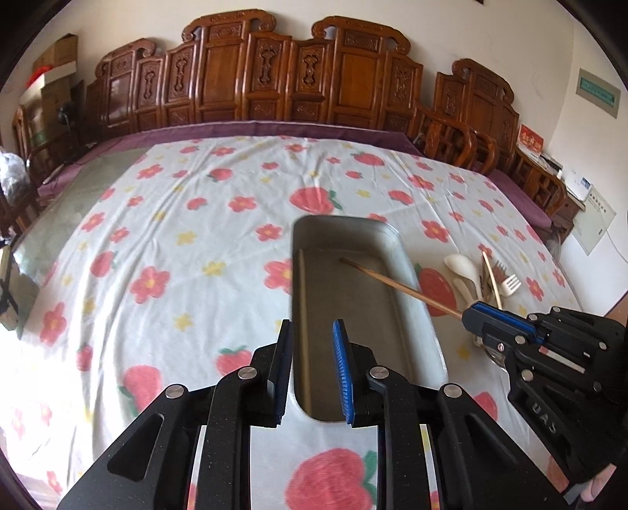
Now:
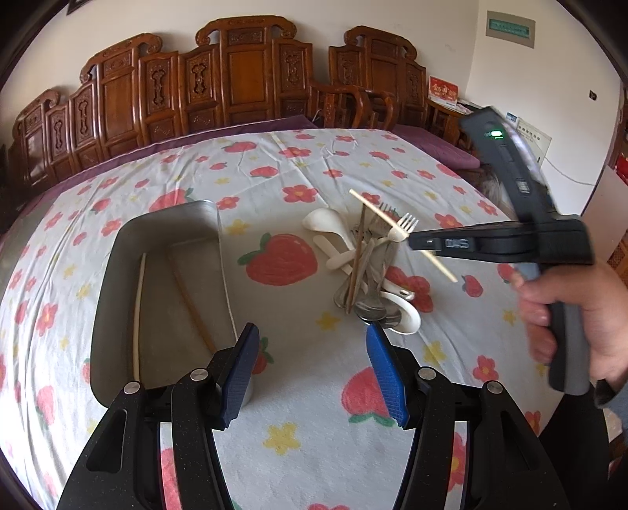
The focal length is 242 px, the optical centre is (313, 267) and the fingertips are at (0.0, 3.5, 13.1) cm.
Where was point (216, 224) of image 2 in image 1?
[389, 248]
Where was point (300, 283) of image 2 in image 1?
[446, 317]
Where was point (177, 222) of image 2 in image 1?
[346, 231]
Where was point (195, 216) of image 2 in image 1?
[367, 232]
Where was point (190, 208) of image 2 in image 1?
[366, 224]
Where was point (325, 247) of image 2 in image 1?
[463, 291]
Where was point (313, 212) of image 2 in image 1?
[453, 255]
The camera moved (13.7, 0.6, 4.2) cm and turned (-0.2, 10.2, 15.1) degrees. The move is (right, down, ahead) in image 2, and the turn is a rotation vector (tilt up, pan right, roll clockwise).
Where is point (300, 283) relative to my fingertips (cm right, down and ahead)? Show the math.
Match in image 1: (446, 317)
Lens distortion: too large to triangulate
Estimated depth ≈ 24.2 cm
Right of the camera = (x - centre x) * depth / focal length = (300 - 313) * 24.2 / 242 = -1.3 cm
Down from the camera = (y - centre y) * depth / focal length = (283 - 267) * 24.2 / 242 = 1.6 cm
From the fingertips = (right, down, depth) - fingertips = (-1.3, 1.6, 24.2) - (0.0, 3.5, 13.1) = (-1.3, -1.9, 11.1) cm
Between the fingers? no
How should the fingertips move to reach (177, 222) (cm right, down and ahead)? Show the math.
Match in image 1: (346, 231)
Lens distortion: too large to triangulate
Estimated depth ≈ 24.5 cm
Right of the camera ≈ -15.7 cm
Down from the camera ≈ -5.1 cm
From the fingertips = (right, down, depth) - fingertips = (-15.7, -5.1, 24.5) - (0.0, 3.5, 13.1) = (-15.7, -8.6, 11.4) cm
Between the fingers? no
